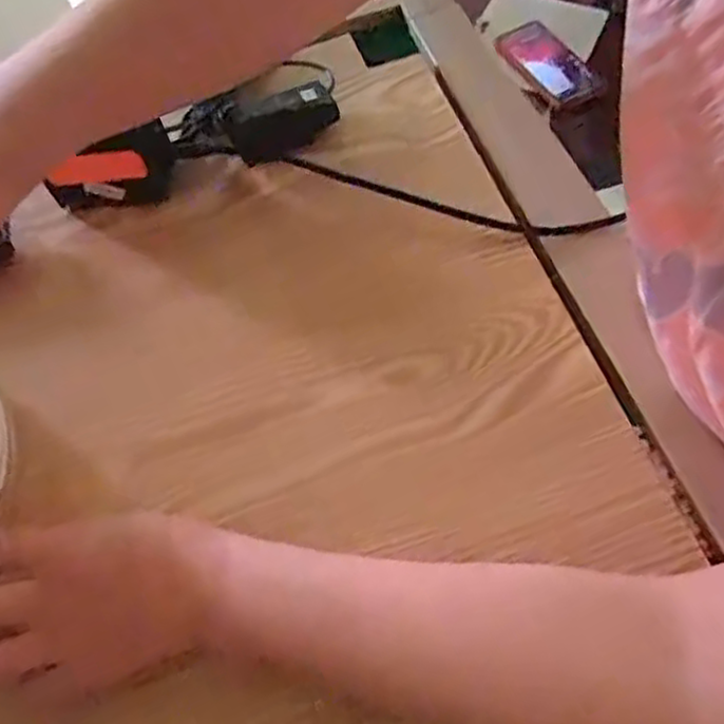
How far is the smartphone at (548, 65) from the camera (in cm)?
103.3
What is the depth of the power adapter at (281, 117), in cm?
50.4
